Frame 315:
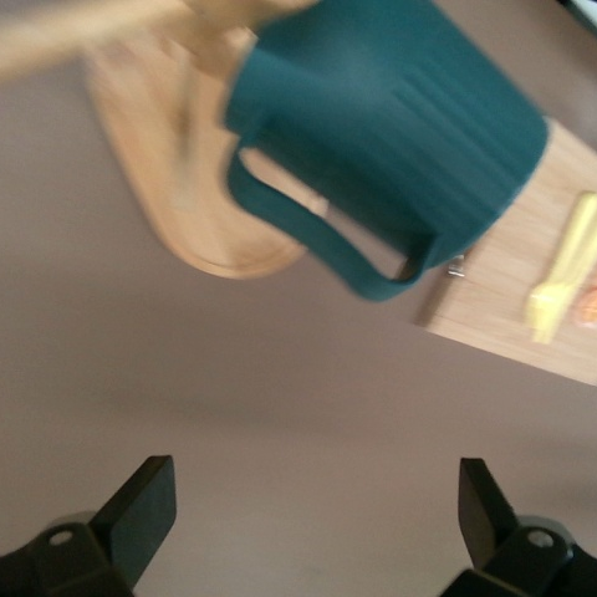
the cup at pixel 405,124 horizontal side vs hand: right
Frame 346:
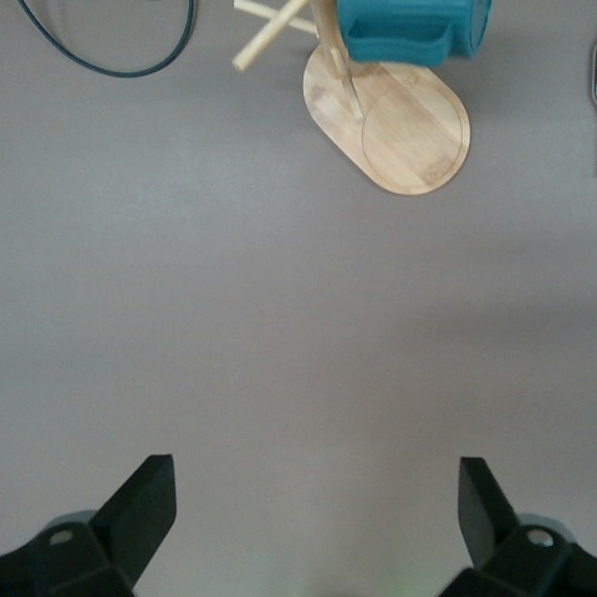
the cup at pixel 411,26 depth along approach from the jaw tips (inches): 7.8
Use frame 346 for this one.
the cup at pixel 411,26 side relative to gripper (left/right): right
